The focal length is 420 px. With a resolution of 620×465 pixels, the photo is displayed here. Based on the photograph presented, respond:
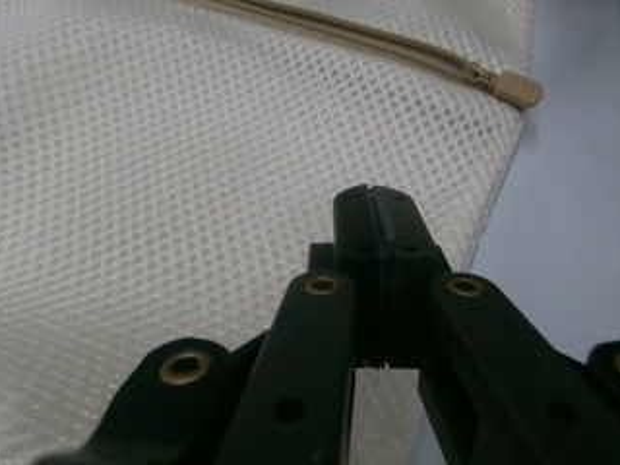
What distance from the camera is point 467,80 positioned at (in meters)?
0.15

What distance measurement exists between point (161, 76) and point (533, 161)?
0.14 meters

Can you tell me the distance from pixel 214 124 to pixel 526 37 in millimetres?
130

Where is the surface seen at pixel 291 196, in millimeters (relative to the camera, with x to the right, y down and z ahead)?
(-6, -12, 140)

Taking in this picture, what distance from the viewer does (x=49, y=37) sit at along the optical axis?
0.565ft

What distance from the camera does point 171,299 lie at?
0.404 feet

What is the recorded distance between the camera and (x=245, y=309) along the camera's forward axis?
114mm

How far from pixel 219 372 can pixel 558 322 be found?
10.8cm

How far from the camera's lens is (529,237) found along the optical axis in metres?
0.13

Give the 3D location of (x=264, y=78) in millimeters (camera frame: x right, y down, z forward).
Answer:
(-17, -58, 161)

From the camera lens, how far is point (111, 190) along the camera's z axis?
142 millimetres

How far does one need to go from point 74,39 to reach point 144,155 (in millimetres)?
66

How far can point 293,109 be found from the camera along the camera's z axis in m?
0.15

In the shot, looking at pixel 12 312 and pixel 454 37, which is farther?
pixel 454 37

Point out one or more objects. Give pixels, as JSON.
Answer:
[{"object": "mesh", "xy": [171, 175]}]

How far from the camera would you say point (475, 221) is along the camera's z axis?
0.13 meters
